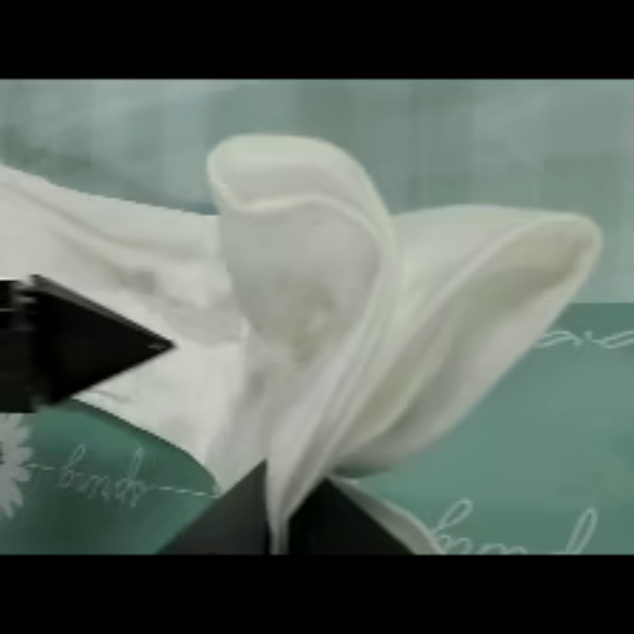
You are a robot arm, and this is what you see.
<question>How far does the camera sit from the spot at (80, 465)? Give it in mm. Leave out the unit.</question>
<answer>526</answer>
<question>The spot at (604, 502) from the spot at (621, 392), distance? Give it in mm. Leave out the unit.</question>
<answer>57</answer>
<question>Which is farther from the spot the photo was taken from, the spot at (394, 168) or the spot at (567, 539)?</question>
<answer>spot at (394, 168)</answer>
<question>Length of the straight line joining the spot at (592, 496) and the spot at (80, 465)? Give it in mm. Leave out the unit.</question>
<answer>374</answer>
<question>How far off is the spot at (621, 392) from whoever took this picture? Give it in mm. Leave out the unit.</question>
<answer>329</answer>
